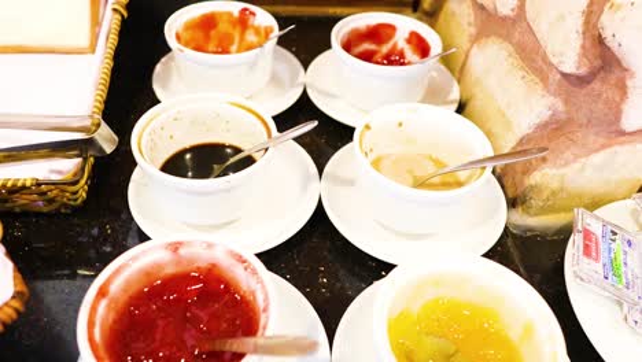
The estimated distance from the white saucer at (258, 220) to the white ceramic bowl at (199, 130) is 90 mm.
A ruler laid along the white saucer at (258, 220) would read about 142 mm.
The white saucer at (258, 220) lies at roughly 713 mm from the camera.
